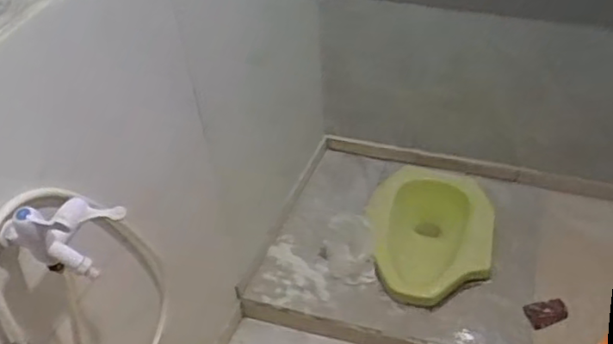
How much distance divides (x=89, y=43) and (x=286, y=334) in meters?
0.95

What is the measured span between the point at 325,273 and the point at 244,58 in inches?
25.51

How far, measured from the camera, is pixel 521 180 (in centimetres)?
207.5

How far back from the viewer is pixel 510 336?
5.497 ft

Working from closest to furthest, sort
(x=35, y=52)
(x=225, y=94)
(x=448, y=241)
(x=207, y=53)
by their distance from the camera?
(x=35, y=52) → (x=207, y=53) → (x=225, y=94) → (x=448, y=241)

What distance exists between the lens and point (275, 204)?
1.88 meters

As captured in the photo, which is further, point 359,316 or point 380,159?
point 380,159

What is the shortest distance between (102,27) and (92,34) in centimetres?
2.2

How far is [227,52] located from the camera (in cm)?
145.1

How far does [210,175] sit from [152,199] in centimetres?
14.7

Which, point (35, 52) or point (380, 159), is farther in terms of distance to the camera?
point (380, 159)

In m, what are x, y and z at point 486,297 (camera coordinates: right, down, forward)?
(0.491, 0.345, 1.762)

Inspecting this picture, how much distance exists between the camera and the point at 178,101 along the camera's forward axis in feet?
4.38

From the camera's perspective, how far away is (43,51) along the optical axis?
3.621 ft

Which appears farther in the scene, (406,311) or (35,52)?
(406,311)

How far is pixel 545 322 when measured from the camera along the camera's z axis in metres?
1.70

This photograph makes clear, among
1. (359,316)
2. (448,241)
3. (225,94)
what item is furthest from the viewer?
(448,241)

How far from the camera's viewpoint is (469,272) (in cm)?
180.5

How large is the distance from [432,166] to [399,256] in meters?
0.40

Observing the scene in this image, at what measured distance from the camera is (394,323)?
1702 millimetres

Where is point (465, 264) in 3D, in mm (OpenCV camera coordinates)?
(450, 262, 1827)

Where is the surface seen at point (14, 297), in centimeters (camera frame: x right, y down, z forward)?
(-44.1, 19.0, 97.3)

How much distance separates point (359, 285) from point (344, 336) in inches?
5.66
